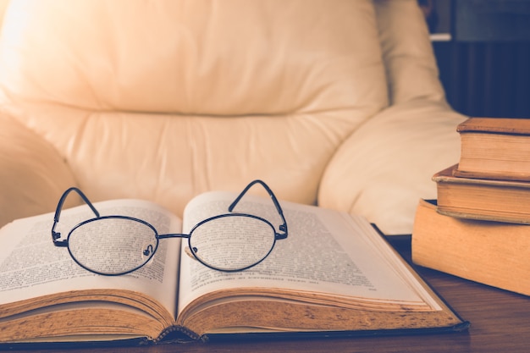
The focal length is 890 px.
Please give distance of the eyeglass lens at (113, 245) from the eyeglass frame at (167, 235). [millimetres] 33 mm.
In the real world, how long is the eyeglasses at (143, 239), in millimetres? 136 mm.
Depth of the eyeglasses at (143, 239) from the viewer, in millimetres? 529 mm.
What depth would a depth sensor at the camera report for the eyeglass lens at (113, 245), in millimetres? 521 mm.
The eyeglass frame at (167, 235) — real length, in millimetres? 137 mm.
What's the end-to-end length of the eyeglass lens at (113, 245), in millimetres? 52 mm.
